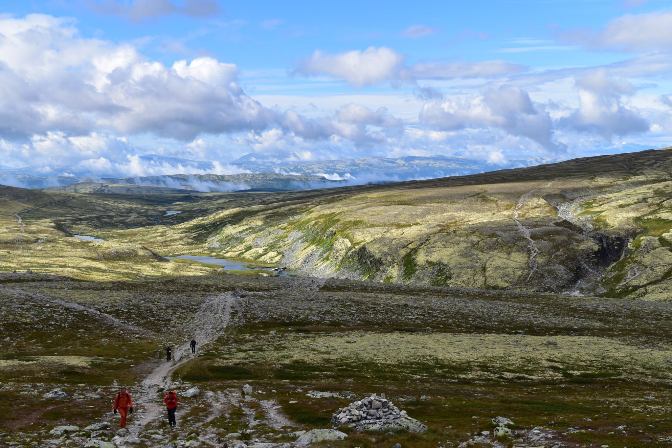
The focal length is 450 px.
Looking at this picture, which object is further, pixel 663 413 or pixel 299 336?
pixel 299 336

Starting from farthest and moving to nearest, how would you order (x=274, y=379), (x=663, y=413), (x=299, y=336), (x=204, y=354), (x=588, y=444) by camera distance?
1. (x=299, y=336)
2. (x=204, y=354)
3. (x=274, y=379)
4. (x=663, y=413)
5. (x=588, y=444)

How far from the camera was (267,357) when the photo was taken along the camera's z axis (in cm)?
6026

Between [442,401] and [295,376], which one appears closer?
[442,401]

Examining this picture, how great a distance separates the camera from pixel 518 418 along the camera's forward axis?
35.2m

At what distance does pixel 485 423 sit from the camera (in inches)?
1306

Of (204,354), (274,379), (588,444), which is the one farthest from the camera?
(204,354)

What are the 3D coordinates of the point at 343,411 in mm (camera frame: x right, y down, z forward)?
(606, 13980, 33351)

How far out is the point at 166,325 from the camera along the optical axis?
258ft

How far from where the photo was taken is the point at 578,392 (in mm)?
49203

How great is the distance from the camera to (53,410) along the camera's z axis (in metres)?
34.1

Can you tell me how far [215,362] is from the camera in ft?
186

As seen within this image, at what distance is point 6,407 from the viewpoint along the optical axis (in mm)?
34225

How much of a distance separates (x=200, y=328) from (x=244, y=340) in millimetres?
10993

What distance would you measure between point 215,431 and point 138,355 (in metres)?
33.7

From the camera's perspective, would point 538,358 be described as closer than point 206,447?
No

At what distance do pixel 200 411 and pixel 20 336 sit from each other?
45399 mm

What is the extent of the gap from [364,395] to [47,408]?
84.7 feet

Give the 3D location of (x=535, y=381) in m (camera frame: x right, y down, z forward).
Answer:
(24.03, 19.06, 53.60)

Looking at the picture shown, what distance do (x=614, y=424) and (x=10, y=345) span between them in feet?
228

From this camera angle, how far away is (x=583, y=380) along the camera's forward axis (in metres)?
54.7

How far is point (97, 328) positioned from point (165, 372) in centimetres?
2898

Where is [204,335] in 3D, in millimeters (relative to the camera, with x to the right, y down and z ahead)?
(-21285, 18241, 73813)
